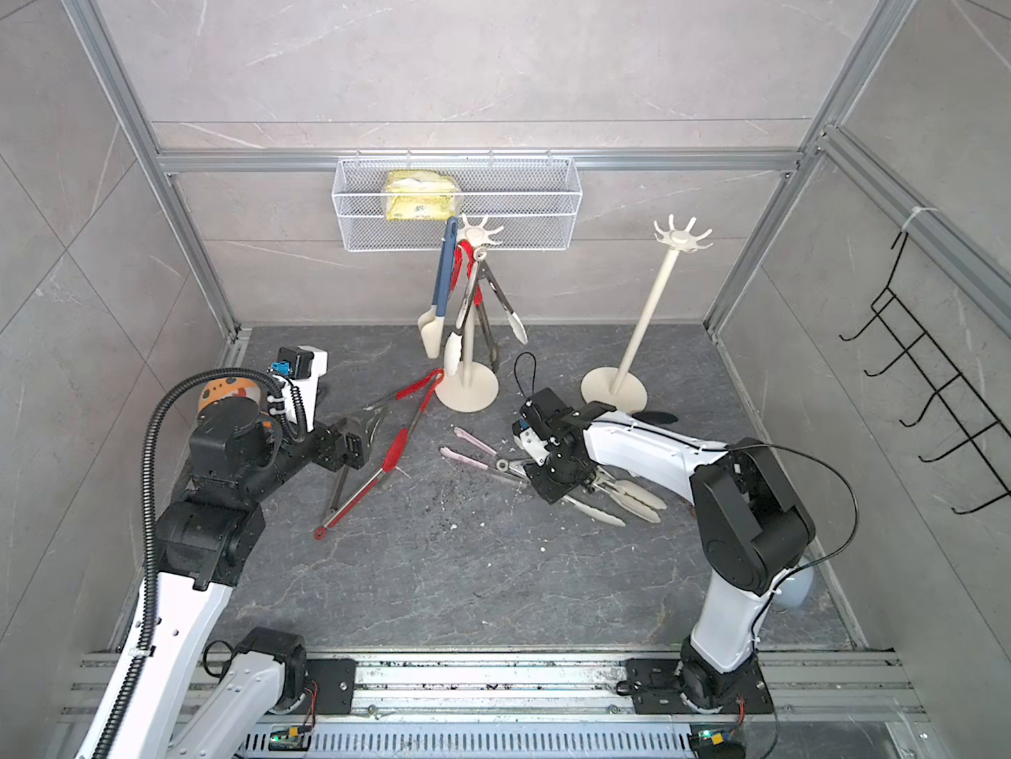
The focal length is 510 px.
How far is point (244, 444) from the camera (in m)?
0.481
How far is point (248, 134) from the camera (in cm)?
91.6
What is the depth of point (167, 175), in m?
0.947
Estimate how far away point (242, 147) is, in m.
0.942
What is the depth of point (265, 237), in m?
1.082
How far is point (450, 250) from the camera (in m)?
0.797
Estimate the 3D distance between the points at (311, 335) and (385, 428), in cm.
33.1
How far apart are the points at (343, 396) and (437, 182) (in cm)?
48.6
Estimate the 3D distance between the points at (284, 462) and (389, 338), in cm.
69.5
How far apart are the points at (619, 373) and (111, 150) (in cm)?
100.6
